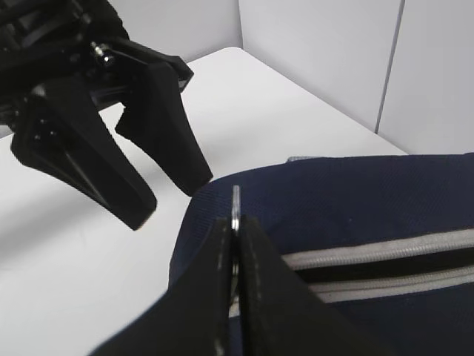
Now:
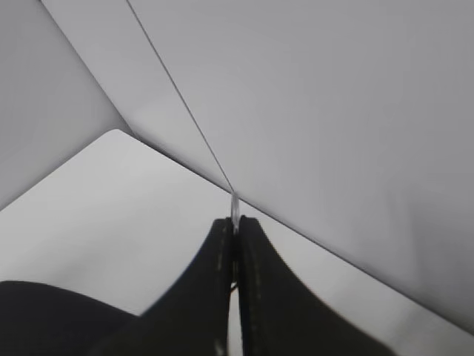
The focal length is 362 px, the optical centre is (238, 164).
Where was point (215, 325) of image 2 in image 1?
on the gripper
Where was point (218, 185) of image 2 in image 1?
[355, 122]
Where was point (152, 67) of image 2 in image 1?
[379, 18]
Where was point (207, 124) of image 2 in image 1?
[406, 75]
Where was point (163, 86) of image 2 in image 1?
[375, 35]
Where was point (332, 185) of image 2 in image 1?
out of view
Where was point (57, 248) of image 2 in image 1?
[210, 129]
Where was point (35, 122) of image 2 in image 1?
[186, 19]
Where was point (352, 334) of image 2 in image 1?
on the gripper
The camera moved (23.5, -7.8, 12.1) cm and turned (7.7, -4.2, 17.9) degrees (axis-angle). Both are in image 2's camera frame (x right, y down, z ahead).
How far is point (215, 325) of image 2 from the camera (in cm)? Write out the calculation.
Match in image 1: it moves with the camera, so can't triangulate
Estimated depth ≈ 6.3 cm
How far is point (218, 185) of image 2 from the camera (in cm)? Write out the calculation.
Match in image 1: (355, 122)
Lens distortion: small
Without the rotation = (355, 122) rotated by (-7.7, 4.2, -17.9) degrees = (371, 131)
Parallax in x = 371 - 218 = 153 px
Pixels from centre = 371 - 238 = 133 px
Depth = (focal length × move right - pixels from centre × move ahead) / parallax = (362 × 23.5 - 133 × 12.1) / 153 = (8507 - 1609.3) / 153 = 6897.7 / 153 = 45.1 cm
